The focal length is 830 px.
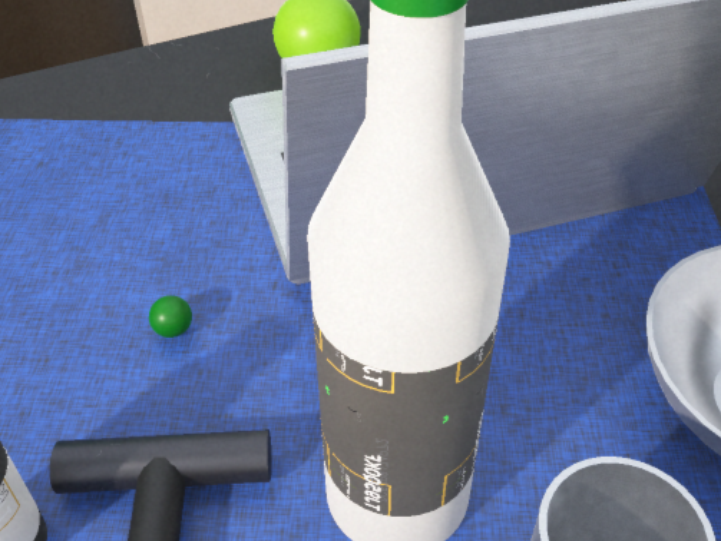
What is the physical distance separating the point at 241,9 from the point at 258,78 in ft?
5.080

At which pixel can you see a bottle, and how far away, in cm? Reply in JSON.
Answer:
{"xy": [407, 259], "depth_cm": 27.9}

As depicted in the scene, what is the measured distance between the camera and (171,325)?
50.3cm

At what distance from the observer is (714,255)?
495mm

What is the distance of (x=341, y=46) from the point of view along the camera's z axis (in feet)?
2.243

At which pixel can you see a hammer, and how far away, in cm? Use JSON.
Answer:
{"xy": [155, 514], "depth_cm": 41.0}

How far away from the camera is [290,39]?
680mm

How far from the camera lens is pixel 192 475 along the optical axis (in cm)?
43.3

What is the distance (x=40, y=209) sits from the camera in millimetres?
604

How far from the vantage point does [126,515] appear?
1.435 feet

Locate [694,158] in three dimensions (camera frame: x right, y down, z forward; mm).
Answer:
(229, -77, 563)

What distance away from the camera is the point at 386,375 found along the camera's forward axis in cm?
31.5

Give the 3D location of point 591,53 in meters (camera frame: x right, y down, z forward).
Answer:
(0.122, -0.115, 0.432)

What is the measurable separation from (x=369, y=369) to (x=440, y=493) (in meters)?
0.100

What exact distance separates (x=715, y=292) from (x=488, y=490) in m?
0.191
